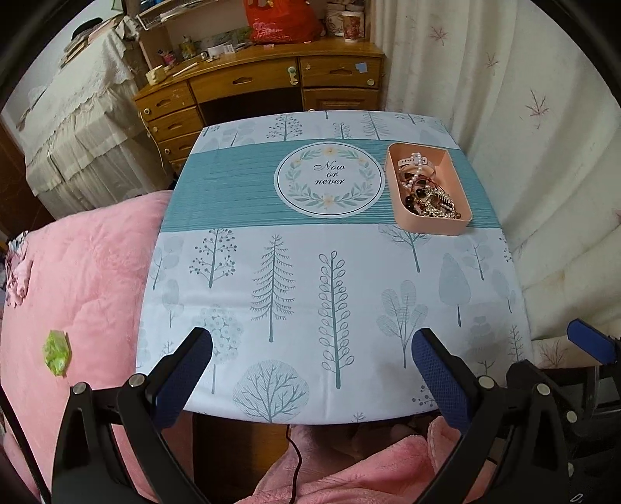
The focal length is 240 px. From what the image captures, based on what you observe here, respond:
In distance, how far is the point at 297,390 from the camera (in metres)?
0.275

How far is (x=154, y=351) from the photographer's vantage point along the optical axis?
304 millimetres

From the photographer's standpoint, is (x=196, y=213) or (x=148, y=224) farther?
(x=148, y=224)

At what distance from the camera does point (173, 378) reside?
0.073 metres

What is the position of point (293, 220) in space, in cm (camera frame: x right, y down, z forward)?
(-2.5, -6.9, 38.5)

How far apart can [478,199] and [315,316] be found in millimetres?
397

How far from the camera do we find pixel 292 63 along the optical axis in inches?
28.19

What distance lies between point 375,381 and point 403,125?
0.565m

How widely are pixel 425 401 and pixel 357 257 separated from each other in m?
0.232

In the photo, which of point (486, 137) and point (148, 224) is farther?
point (148, 224)

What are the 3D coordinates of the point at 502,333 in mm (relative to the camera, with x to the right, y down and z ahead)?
(306, 113, 273)

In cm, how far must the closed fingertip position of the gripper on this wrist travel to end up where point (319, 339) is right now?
18.5

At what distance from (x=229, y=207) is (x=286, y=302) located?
0.211 metres

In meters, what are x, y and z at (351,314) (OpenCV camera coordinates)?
(0.058, 0.069, 0.314)

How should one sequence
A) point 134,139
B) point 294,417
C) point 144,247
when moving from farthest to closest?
point 134,139
point 144,247
point 294,417

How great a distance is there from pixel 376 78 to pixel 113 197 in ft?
5.628

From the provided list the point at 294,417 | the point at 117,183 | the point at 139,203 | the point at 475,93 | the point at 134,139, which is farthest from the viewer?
the point at 117,183

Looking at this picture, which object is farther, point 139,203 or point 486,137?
point 139,203

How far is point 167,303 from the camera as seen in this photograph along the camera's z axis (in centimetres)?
33.7

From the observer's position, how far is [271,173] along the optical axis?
0.437 metres

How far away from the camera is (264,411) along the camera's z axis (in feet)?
0.865

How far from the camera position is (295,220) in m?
0.384

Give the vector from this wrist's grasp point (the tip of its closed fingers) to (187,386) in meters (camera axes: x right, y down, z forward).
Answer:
(-0.051, 0.017, -0.049)

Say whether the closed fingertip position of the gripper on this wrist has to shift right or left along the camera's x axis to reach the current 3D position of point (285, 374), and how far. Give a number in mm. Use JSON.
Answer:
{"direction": "left", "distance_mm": 31}

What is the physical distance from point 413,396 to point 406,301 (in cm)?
13.5

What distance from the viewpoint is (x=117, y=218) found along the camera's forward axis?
0.608 meters

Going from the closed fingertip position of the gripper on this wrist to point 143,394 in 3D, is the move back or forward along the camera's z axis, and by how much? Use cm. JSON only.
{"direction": "back", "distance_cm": 7.2}
